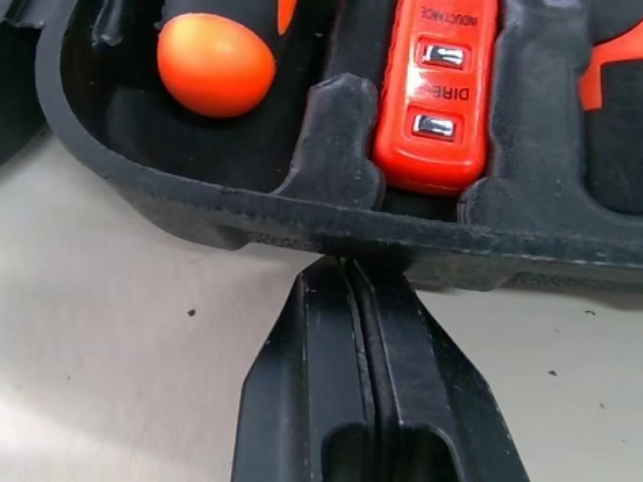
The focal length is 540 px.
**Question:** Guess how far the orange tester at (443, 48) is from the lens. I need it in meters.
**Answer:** 0.093 meters.

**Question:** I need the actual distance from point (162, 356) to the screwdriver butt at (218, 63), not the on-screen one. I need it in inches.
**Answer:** I'd say 2.2 inches.

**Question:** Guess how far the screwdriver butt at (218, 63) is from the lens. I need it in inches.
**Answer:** Looks like 3.6 inches.

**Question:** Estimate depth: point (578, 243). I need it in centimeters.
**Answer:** I'd say 7.3 centimeters.

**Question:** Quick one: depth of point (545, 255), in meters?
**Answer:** It's about 0.072 meters away.

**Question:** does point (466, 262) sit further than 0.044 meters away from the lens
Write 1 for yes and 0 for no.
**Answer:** 1

